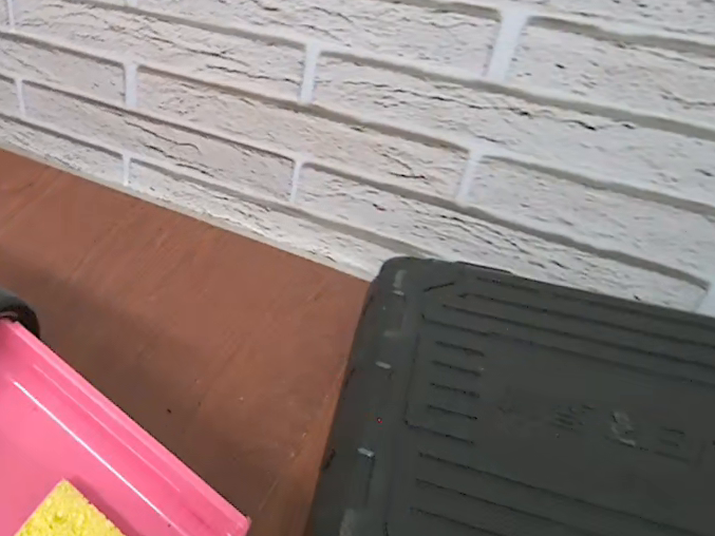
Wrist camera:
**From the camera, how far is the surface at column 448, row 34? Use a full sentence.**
The surface at column 448, row 34 appears at a camera distance of 553 mm.

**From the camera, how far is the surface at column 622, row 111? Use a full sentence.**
The surface at column 622, row 111 appears at a camera distance of 542 mm.

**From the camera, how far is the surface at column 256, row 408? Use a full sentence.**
The surface at column 256, row 408 appears at a camera distance of 517 mm.

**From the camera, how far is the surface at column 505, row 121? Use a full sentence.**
The surface at column 505, row 121 appears at a camera distance of 571 mm.

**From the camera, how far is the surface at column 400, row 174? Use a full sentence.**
The surface at column 400, row 174 appears at a camera distance of 623 mm.

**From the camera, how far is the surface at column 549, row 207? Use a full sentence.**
The surface at column 549, row 207 appears at a camera distance of 593 mm.

